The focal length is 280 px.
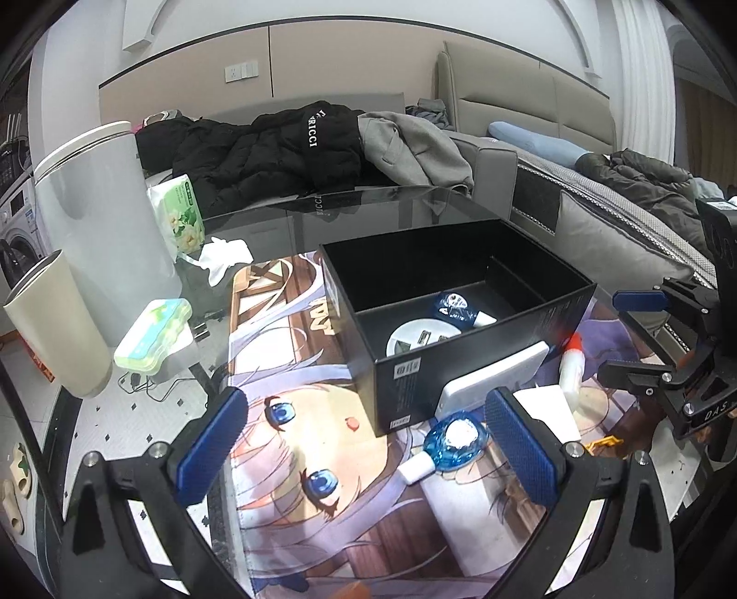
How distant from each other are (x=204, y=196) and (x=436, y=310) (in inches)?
30.68

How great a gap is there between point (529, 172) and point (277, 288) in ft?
3.456

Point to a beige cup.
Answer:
[55,327]

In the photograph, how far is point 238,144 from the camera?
2.775 ft

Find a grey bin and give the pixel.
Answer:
(102, 208)

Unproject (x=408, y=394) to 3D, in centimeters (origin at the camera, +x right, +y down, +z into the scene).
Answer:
(2.1, 4.5, 13.9)

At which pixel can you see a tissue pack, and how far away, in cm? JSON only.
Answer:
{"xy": [180, 217], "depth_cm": 33.0}

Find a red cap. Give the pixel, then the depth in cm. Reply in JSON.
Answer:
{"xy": [574, 343], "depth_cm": 19.0}

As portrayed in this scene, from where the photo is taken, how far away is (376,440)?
6.27 inches

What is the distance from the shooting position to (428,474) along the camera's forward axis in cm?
14.0

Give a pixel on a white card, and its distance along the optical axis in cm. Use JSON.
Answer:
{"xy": [548, 410], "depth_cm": 13.7}

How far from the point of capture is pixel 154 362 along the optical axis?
0.553ft

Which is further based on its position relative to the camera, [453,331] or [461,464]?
[453,331]

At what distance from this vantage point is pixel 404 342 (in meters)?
0.195

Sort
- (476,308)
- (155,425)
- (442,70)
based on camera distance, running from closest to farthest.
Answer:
(155,425) < (476,308) < (442,70)

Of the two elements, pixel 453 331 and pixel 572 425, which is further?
pixel 453 331

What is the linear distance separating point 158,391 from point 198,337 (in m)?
0.063

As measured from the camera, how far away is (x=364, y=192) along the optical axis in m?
0.557

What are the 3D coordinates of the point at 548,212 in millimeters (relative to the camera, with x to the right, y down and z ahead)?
(679, -351, 859)

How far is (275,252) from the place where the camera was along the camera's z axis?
0.356m

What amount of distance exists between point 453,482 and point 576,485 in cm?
10.4

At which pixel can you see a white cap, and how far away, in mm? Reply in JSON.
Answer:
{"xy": [417, 467], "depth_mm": 131}

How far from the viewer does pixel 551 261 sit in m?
0.193
